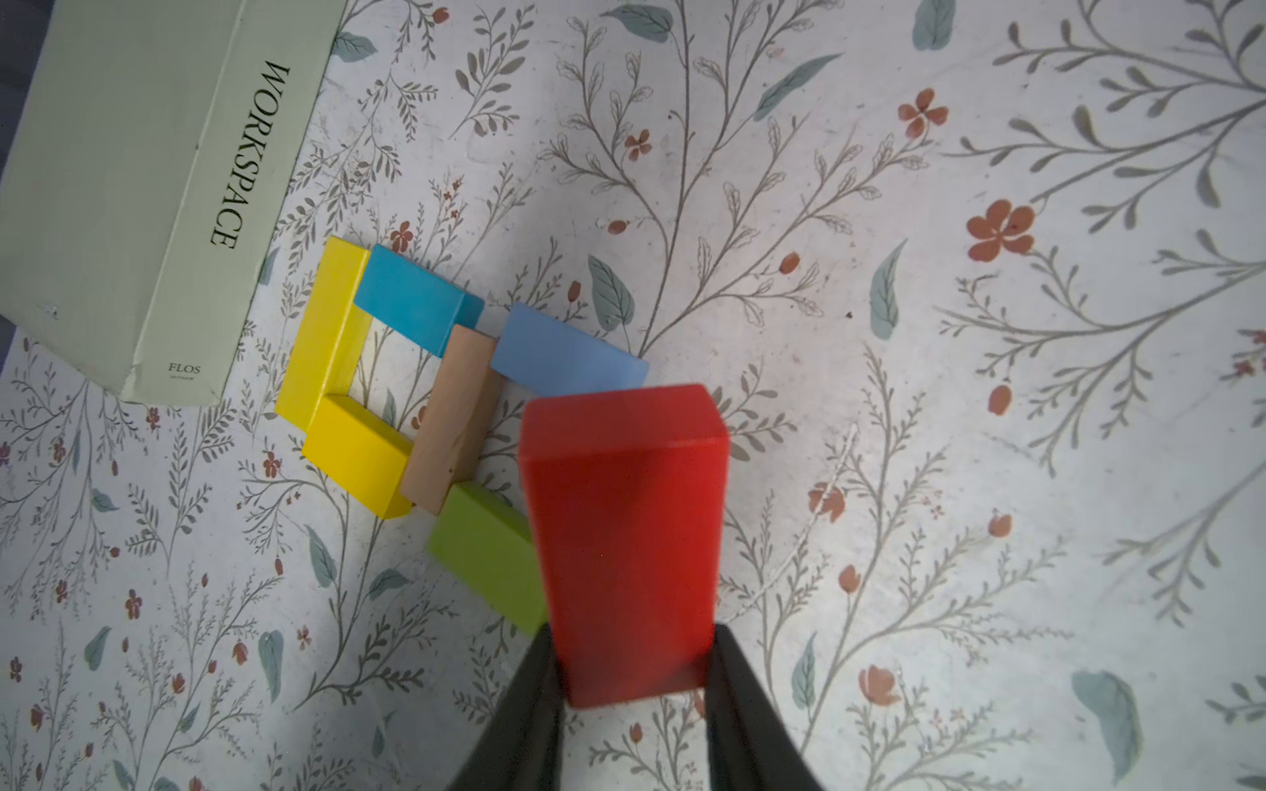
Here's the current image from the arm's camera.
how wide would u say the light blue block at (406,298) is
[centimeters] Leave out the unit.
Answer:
2.9
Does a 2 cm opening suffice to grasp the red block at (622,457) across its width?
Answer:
no
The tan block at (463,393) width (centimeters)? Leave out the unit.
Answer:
2.7
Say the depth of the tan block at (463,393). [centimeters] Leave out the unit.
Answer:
18.8
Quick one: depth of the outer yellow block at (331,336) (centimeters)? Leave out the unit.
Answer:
21.4
